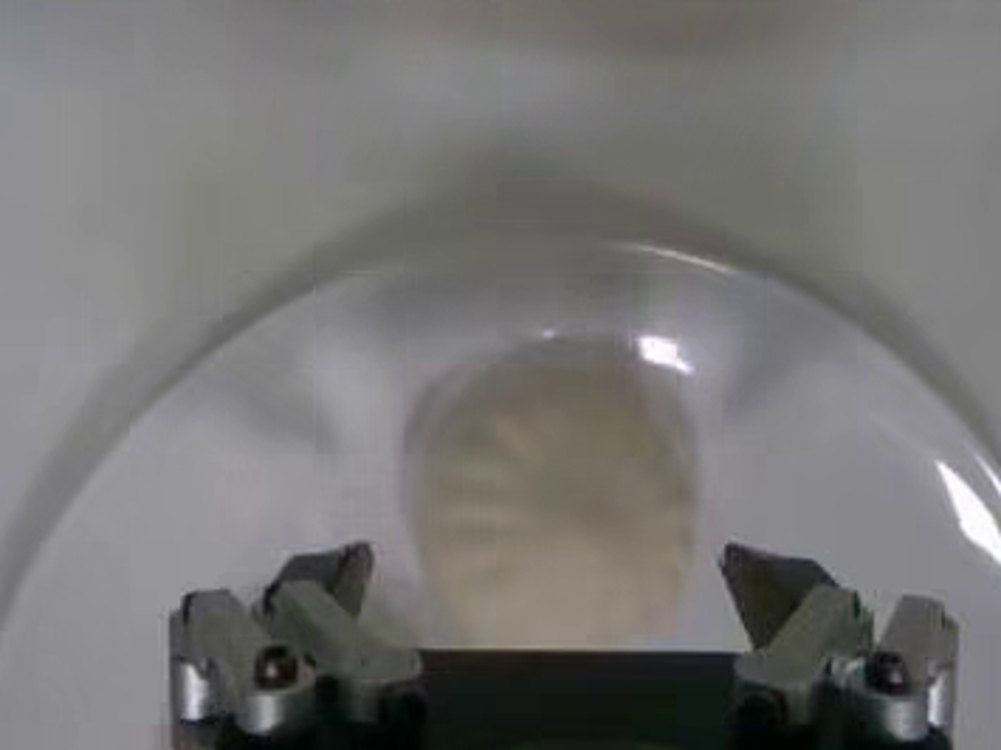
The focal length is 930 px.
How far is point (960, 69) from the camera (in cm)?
29.8
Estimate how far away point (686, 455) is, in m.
0.265
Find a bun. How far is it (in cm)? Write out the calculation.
Pixel: (545, 508)
Edges: (404, 492), (697, 492)
Apparent size = 697 - 404 = 293 px
Real size: about 8.4 cm
Distance from the camera = focal length * real size / apparent size = 930 * 8.4 / 293 = 26.7 cm
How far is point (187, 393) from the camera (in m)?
0.242
